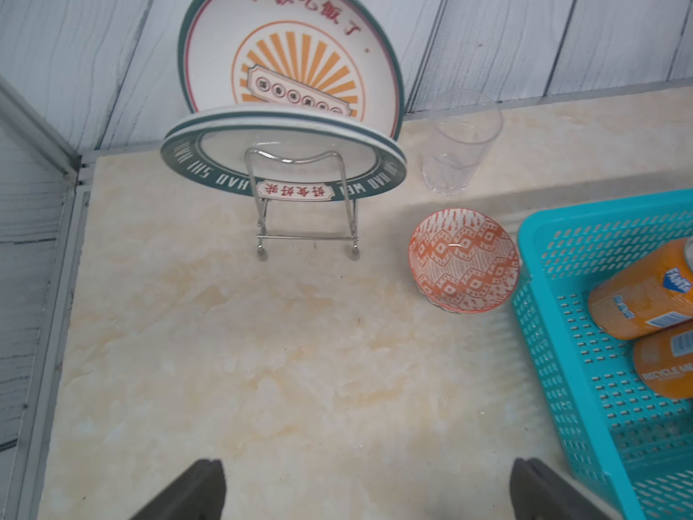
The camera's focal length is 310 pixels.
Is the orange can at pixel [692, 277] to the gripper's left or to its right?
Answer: Right
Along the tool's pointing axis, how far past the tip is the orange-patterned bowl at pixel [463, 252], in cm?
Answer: About 28.4 cm
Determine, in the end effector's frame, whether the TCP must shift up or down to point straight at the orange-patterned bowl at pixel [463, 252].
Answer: Down
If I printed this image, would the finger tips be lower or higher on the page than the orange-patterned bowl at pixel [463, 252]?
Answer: Lower
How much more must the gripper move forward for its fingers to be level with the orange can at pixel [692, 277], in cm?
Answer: About 16.9 cm
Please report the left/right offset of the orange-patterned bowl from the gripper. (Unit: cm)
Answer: 12.6 cm right
